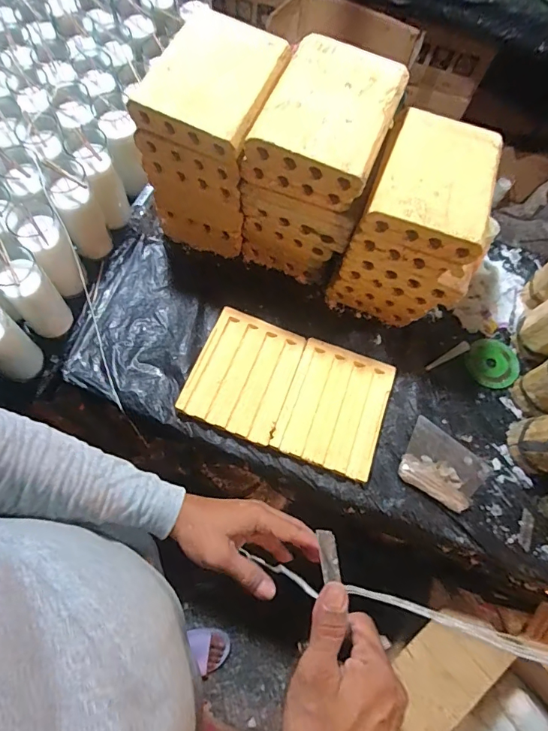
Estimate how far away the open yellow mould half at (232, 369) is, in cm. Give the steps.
Edges: (267, 323), (215, 427)
True size ≈ 19.9 cm
Size in the image = √((267 − 215)² + (427 − 323)²) = 116 px
Focal length ≈ 430 px
Distance = focal length × true size ÷ size in the image = 430 × 19.9 ÷ 116 = 73.8 cm
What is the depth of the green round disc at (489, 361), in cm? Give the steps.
Edges: (464, 364), (520, 364)
True size ≈ 9.9 cm
Size in the image = 520 − 464 = 56 px
Distance = focal length × true size ÷ size in the image = 430 × 9.9 ÷ 56 = 76.0 cm
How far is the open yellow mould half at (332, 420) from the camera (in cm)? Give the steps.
Edges: (358, 355), (316, 466)
True size ≈ 19.6 cm
Size in the image = √((358 − 316)² + (466 − 355)²) = 119 px
Distance = focal length × true size ÷ size in the image = 430 × 19.6 ÷ 119 = 70.8 cm
